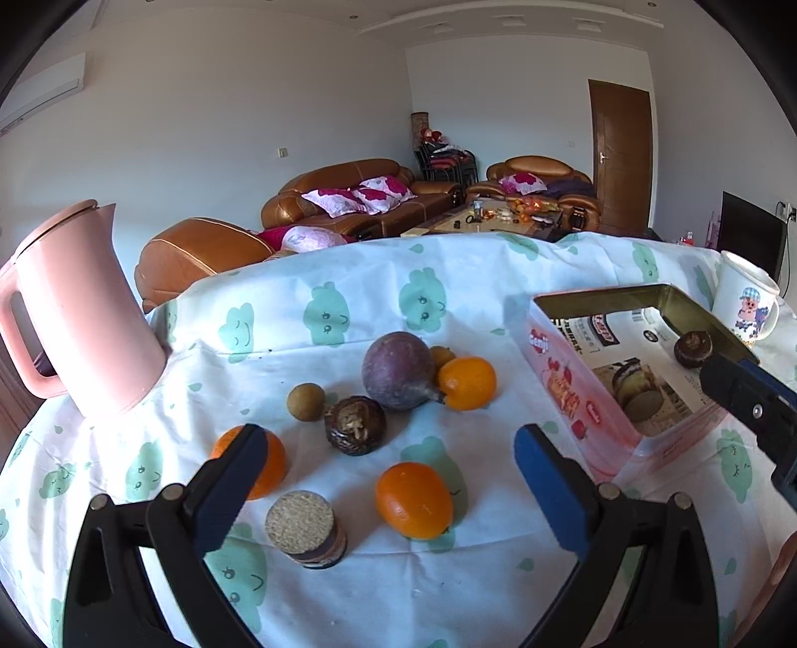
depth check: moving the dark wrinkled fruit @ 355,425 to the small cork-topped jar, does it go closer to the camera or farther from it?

closer

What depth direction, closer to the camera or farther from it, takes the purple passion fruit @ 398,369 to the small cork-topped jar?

closer

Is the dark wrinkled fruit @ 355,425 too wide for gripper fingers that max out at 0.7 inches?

yes

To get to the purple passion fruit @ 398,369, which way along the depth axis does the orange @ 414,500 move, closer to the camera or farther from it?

farther

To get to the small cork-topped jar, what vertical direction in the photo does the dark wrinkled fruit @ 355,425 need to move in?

down

